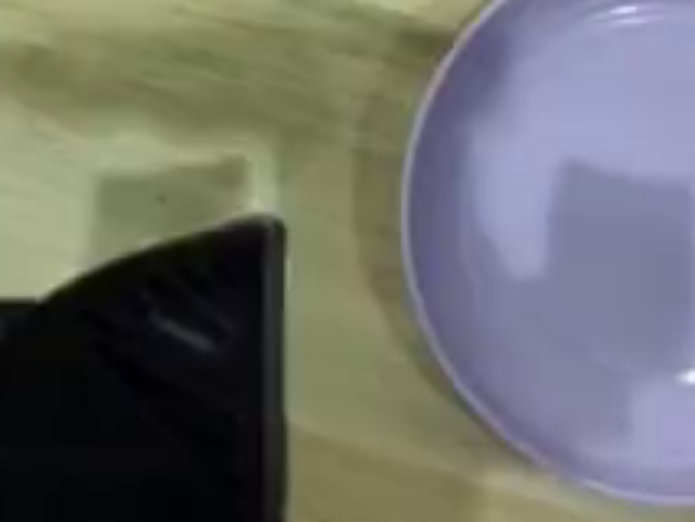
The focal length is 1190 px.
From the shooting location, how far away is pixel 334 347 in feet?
1.259

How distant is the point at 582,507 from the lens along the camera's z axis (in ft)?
1.292

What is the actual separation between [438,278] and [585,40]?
3.59 inches

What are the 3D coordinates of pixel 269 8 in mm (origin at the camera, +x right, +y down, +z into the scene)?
(-25, -82, 379)

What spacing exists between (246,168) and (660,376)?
0.490 feet

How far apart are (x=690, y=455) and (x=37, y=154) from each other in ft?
0.746

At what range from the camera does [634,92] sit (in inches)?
15.30

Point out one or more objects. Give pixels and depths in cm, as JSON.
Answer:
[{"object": "plate", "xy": [683, 216], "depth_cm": 39.2}]

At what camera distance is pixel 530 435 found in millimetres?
377

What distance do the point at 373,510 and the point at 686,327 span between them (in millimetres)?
117

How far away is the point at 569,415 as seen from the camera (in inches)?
15.17

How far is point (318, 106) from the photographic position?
381mm

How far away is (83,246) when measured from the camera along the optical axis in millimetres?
375

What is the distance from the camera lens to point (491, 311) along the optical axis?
0.384m

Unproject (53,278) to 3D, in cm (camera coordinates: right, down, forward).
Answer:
(-9.3, 0.6, 37.4)
